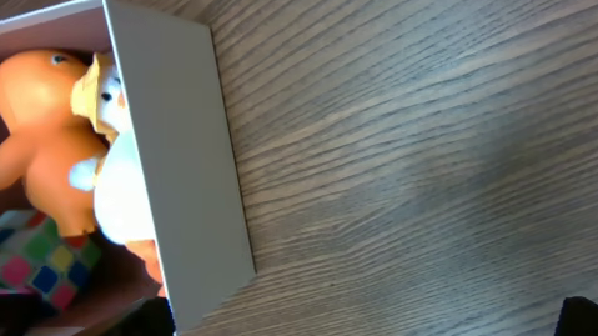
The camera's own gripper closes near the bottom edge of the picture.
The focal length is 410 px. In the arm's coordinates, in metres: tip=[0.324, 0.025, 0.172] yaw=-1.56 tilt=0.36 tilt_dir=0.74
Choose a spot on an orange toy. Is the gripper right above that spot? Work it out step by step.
Orange toy: pixel (53, 140)
Going straight down, the gripper lands at: (426, 182)
Gap right in the image ~ -0.252 m
Gap up in the image ~ 0.025 m
Image right, in the arm's axes = (cos(yaw), sin(yaw)) = (cos(-1.56), sin(-1.56)) = (0.011, -1.000)
Image up, in the arm's axes = (-sin(yaw), cos(yaw)) = (1.000, 0.011)
Move = gap right * image right + gap up * image up = -0.252 * (0.011, -1.000) + 0.025 * (1.000, 0.011) = (0.022, 0.252) m
Goal = tip + move = (0.324, 0.025) + (0.022, 0.252) = (0.346, 0.277) m
Length of the move = sqrt(0.022**2 + 0.252**2) = 0.253 m
Lined up (within 0.02 m)? 0.253 >= 0.02, so no
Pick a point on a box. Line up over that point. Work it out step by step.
Box: pixel (160, 44)
Going straight down, the gripper lands at: (426, 182)
Gap right in the image ~ -0.153 m
Gap up in the image ~ 0.085 m
Image right, in the arm's axes = (cos(yaw), sin(yaw)) = (cos(-1.56), sin(-1.56)) = (0.011, -1.000)
Image up, in the arm's axes = (-sin(yaw), cos(yaw)) = (1.000, 0.011)
Move = gap right * image right + gap up * image up = -0.153 * (0.011, -1.000) + 0.085 * (1.000, 0.011) = (0.083, 0.154) m
Goal = tip + move = (0.324, 0.025) + (0.083, 0.154) = (0.407, 0.179) m
Length of the move = sqrt(0.083**2 + 0.154**2) = 0.175 m
Lined up already (within 0.02 m)? 0.175 >= 0.02, so no
